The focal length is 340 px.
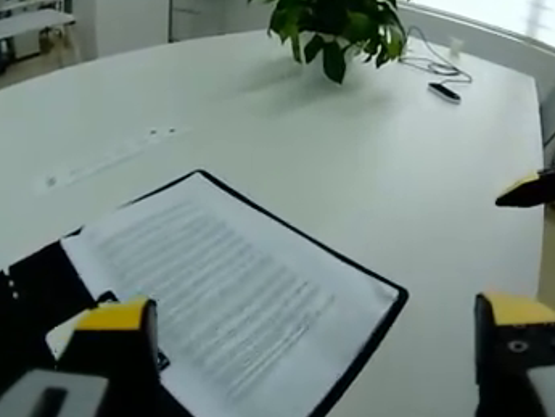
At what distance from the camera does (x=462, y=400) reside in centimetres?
22.9

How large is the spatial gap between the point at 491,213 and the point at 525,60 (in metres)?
1.95

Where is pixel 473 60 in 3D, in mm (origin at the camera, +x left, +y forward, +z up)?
(-976, 1364, 711)

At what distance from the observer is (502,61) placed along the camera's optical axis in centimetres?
169.4

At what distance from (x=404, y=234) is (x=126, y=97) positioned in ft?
2.02

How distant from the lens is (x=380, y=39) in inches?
30.53

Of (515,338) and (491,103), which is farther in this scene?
(491,103)

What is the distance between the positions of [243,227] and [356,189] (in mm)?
177

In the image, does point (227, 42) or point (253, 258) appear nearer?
point (253, 258)

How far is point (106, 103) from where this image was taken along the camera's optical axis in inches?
24.85

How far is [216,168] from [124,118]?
0.833 ft

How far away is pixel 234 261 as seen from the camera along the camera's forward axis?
0.34 meters

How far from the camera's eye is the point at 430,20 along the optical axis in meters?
1.85

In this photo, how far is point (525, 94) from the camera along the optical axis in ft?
3.26

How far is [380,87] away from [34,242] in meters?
0.83

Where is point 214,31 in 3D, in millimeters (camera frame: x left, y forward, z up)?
(663, 2983, 1710)

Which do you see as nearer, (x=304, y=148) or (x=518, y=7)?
(x=304, y=148)

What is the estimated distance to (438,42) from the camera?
6.237ft

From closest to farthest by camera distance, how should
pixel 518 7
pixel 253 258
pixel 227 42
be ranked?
pixel 253 258
pixel 227 42
pixel 518 7

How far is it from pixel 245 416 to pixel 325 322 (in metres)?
0.11

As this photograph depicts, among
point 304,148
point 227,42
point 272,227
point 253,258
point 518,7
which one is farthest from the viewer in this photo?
point 518,7

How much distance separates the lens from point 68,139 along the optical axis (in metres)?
0.51

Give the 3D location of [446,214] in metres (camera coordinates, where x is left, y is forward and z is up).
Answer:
(-0.230, 0.426, -0.015)
